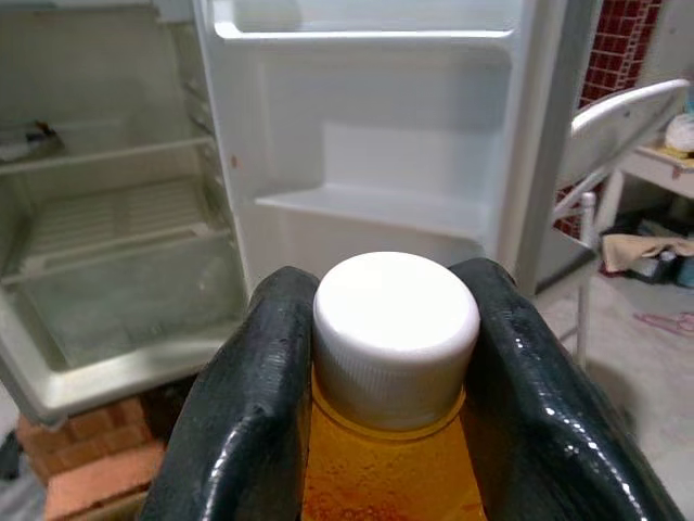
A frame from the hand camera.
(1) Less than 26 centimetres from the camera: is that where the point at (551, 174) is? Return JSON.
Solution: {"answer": false}
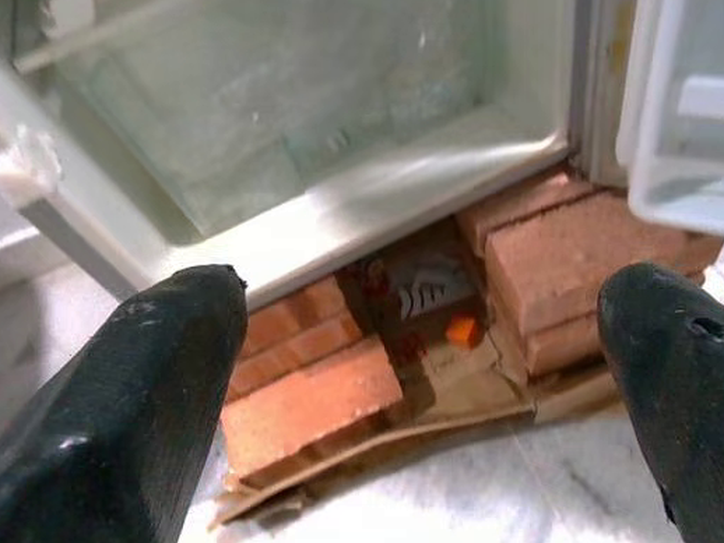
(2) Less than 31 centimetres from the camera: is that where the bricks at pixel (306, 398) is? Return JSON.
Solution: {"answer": false}
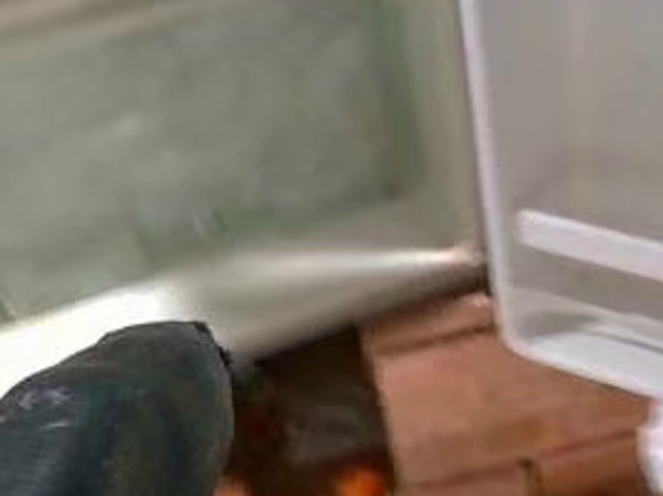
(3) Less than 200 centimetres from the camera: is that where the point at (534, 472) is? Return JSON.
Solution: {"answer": true}
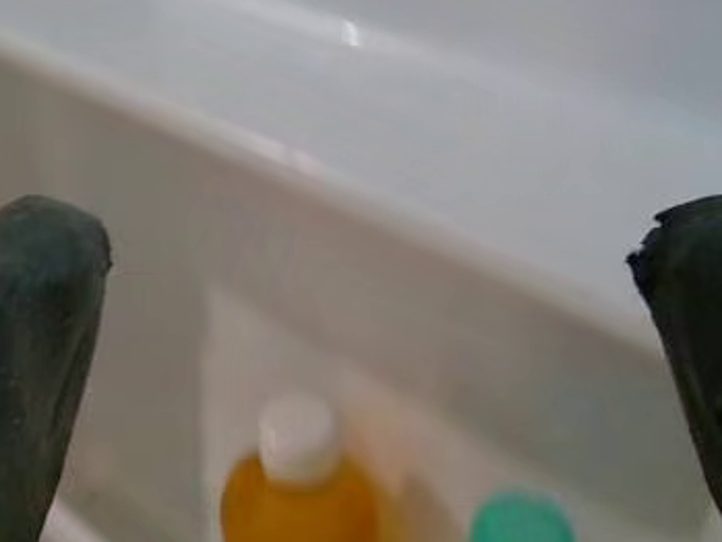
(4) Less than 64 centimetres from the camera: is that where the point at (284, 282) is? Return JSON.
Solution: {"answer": true}
